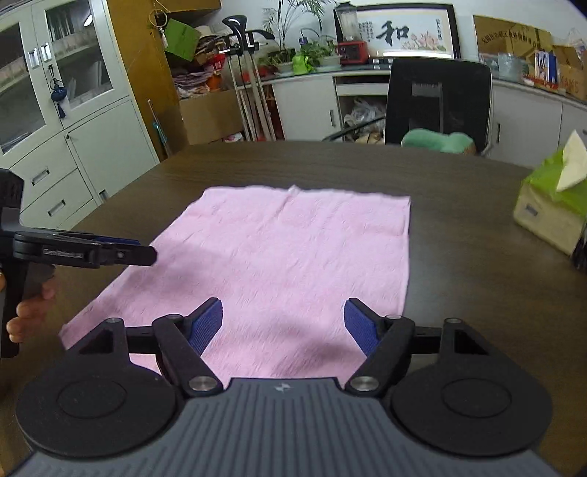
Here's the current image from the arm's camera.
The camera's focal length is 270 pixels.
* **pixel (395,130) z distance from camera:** 38.8 in.
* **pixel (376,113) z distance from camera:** 53.2 in.
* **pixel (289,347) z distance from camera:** 7.5 in.
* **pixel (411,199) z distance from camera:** 12.1 in.
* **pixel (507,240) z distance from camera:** 8.6 in.
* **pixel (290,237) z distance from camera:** 11.6 in.
